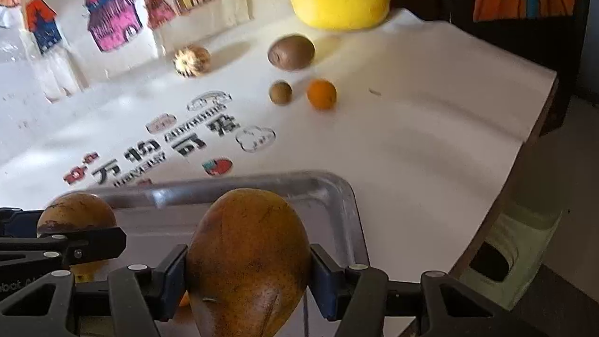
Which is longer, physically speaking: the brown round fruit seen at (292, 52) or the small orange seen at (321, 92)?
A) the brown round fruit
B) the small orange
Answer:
A)
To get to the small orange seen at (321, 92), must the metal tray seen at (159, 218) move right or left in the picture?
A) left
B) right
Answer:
B)
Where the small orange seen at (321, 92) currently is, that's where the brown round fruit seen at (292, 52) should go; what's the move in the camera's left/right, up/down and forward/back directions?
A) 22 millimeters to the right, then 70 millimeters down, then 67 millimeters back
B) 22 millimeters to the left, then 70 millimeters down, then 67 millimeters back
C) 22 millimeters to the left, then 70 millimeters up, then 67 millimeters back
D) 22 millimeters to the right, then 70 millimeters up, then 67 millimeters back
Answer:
A)
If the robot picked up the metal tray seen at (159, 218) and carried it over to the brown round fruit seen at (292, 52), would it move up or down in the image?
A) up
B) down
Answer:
A)
